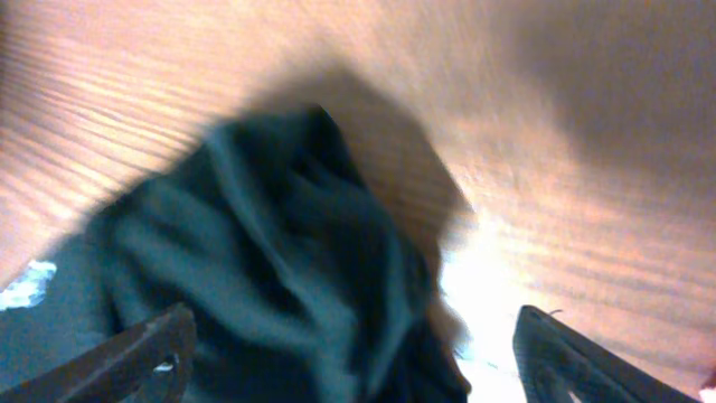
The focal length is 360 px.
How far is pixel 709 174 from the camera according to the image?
132mm

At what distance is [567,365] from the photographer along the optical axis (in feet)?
0.238

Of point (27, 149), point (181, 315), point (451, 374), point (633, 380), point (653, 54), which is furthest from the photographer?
point (27, 149)

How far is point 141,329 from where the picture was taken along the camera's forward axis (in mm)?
75

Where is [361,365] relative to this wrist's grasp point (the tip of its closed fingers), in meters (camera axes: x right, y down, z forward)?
(0.003, 0.027, 0.039)

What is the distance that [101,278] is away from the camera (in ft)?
0.515

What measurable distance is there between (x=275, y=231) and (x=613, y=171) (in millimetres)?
135

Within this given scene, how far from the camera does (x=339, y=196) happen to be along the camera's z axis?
0.157m

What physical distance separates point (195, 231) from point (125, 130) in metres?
0.131

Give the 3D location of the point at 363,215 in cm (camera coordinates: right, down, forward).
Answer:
(0.4, 0.7, 15.4)

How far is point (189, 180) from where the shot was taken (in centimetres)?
16.4

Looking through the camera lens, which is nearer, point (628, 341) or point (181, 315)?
point (181, 315)

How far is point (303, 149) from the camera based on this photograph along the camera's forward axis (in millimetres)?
164

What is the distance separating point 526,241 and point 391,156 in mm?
71

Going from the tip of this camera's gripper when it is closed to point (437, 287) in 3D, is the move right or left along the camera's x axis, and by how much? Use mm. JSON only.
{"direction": "right", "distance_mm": 40}

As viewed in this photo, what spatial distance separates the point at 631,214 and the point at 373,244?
0.103 m

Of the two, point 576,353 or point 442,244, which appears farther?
point 442,244

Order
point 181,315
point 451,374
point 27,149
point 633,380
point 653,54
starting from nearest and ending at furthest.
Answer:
point 633,380 → point 181,315 → point 653,54 → point 451,374 → point 27,149

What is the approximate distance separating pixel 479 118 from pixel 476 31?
36 mm

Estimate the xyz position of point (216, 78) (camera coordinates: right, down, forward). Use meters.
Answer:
(-0.078, -0.069, 0.205)

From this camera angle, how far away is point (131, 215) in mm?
163

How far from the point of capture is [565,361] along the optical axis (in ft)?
0.239

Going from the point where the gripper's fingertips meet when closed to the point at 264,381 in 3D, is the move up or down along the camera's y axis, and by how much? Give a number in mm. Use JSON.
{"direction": "down", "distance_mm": 35}

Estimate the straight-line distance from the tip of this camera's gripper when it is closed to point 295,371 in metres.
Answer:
0.058

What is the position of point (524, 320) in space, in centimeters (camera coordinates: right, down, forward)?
(4.3, 3.0, 9.1)

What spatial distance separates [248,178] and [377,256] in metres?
0.061

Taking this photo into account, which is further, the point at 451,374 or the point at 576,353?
the point at 451,374
